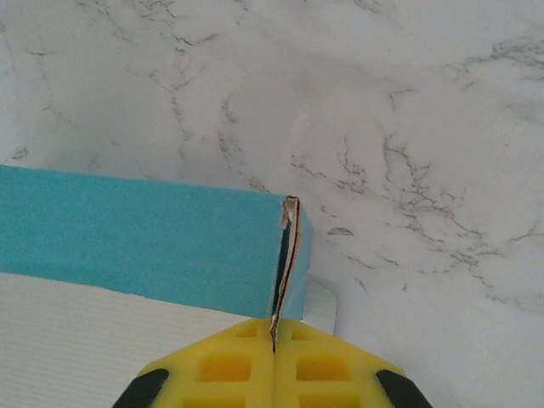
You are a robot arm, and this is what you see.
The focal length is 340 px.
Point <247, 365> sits 7.0cm from the camera.
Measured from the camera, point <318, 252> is 20.0cm away.
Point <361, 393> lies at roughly 5.7cm from the camera.
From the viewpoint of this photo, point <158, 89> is 21.9cm away.
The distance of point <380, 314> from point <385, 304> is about 0.7cm.
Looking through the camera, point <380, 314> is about 19.3cm away.
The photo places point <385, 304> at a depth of 19.3cm.
